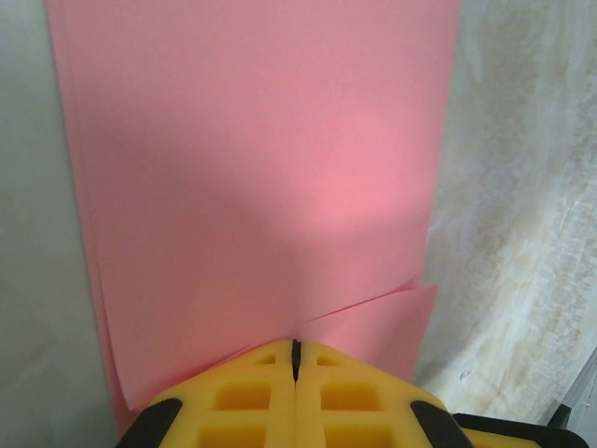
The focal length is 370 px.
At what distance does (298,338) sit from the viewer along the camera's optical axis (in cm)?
9.6

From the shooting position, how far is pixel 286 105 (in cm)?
7.4

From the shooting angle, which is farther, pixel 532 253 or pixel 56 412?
pixel 532 253

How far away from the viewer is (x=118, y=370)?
66 mm

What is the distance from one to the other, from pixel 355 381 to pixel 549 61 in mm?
166

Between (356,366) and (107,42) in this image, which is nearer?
(107,42)

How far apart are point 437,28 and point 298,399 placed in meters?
0.100

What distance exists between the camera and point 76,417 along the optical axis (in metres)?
0.063

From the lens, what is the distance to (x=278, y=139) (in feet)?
0.247

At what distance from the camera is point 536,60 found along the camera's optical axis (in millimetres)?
148

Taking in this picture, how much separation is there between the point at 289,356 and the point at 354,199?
0.042m

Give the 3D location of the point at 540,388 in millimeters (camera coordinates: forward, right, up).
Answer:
(324, 221, -144)

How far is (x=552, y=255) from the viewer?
23.8 centimetres

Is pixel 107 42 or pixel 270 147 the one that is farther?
pixel 270 147

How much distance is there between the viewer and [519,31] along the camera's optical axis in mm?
131

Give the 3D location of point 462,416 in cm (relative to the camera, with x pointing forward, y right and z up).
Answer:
(12.5, 5.8, -6.5)

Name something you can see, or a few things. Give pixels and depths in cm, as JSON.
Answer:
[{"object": "paper", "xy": [261, 168], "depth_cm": 7.5}]

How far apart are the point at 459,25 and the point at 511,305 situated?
165 millimetres
